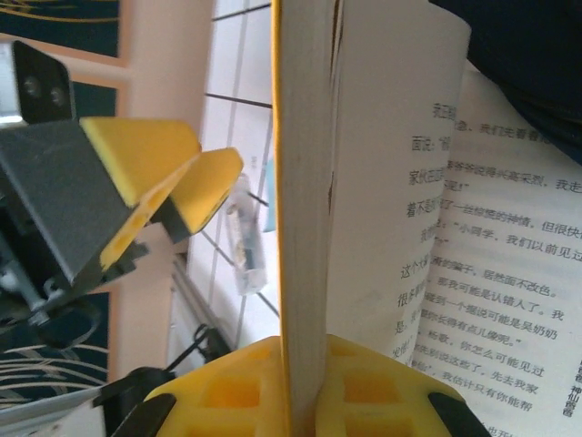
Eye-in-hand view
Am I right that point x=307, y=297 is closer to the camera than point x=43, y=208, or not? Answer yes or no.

yes

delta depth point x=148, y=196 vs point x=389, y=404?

2.7 inches

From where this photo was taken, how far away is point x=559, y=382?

6.7 inches

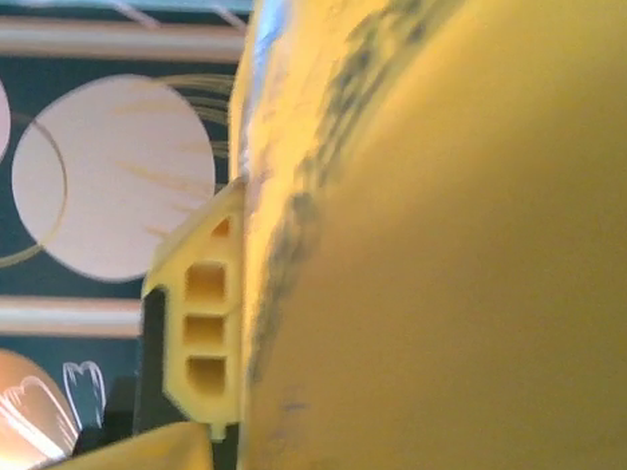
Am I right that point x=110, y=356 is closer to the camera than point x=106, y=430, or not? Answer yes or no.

no

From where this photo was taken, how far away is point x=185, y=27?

26.2 inches

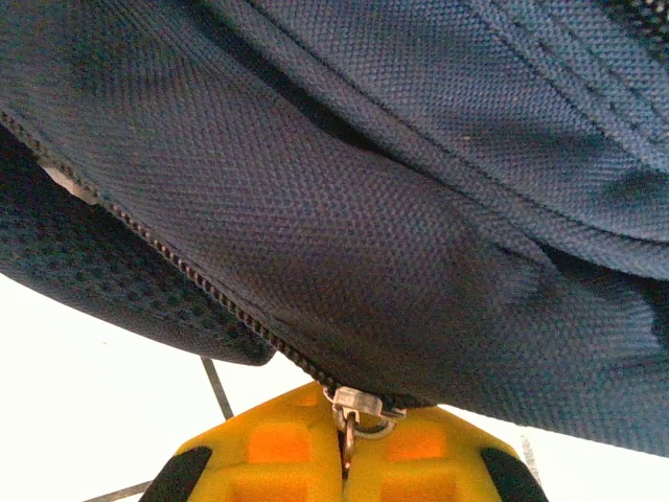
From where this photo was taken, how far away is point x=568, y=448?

5.9 inches

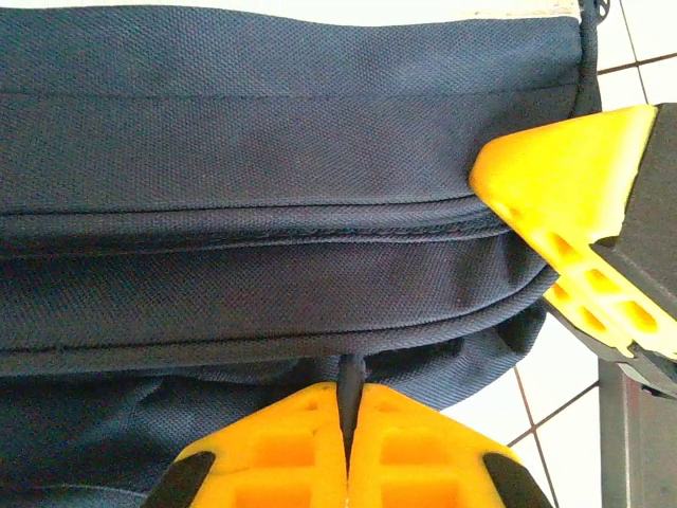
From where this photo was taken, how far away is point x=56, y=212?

3.7 inches

